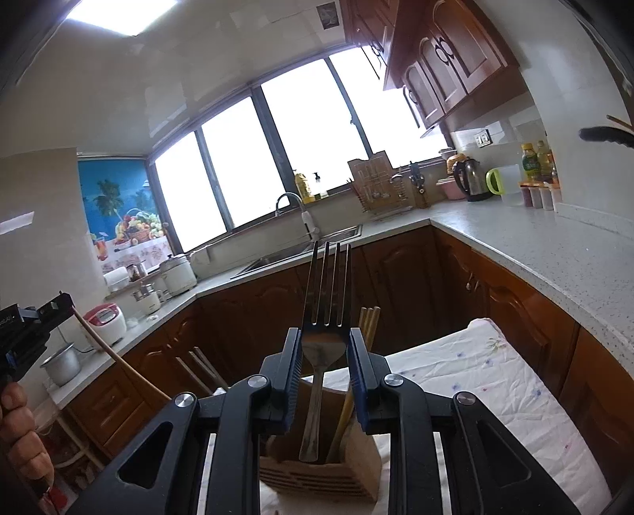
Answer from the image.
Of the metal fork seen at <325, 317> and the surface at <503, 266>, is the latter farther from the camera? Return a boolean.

True

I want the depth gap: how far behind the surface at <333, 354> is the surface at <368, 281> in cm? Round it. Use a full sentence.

Along the viewing axis, the surface at <368, 281> lies beyond the surface at <333, 354> by 108 centimeters.

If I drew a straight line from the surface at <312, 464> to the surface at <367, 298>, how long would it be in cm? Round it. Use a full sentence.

Going straight from the surface at <312, 464> to the surface at <367, 298> covers 109 centimeters.

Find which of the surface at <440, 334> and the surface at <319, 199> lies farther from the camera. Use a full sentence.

Looking at the surface at <440, 334> and the surface at <319, 199>, the one further back is the surface at <319, 199>.

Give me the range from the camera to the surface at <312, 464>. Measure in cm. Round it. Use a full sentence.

The camera sees the surface at <312, 464> at a depth of 17 centimeters.

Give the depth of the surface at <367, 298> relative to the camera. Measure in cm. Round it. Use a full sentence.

In camera coordinates, the surface at <367, 298> has a depth of 123 centimeters.

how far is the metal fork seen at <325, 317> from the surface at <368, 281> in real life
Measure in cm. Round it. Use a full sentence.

Between the surface at <368, 281> and the metal fork seen at <325, 317>, the distance is 110 centimeters.

